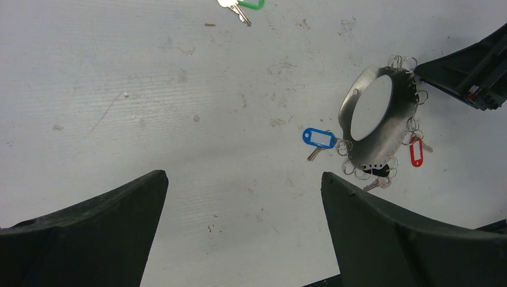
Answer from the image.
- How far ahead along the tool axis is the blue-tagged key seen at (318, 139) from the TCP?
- 15.0 cm
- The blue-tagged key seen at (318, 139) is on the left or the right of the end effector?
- right
